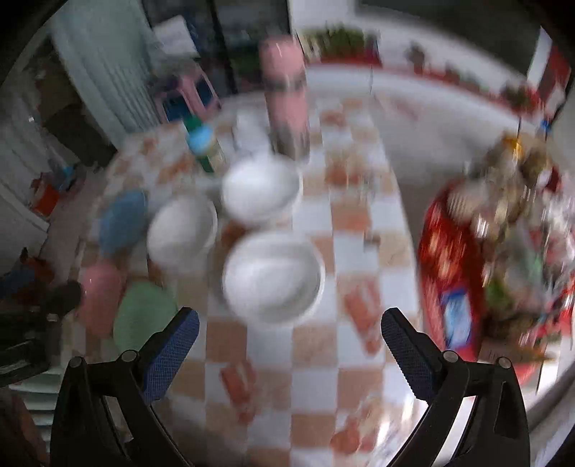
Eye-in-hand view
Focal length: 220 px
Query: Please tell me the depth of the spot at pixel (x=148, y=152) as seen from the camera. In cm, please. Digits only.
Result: 46.9
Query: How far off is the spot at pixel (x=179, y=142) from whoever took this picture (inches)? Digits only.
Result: 18.4
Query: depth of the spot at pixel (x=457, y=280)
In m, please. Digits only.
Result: 0.434
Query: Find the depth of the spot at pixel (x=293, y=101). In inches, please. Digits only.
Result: 10.7
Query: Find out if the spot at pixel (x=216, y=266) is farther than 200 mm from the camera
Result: yes
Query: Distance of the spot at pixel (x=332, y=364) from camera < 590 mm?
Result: yes
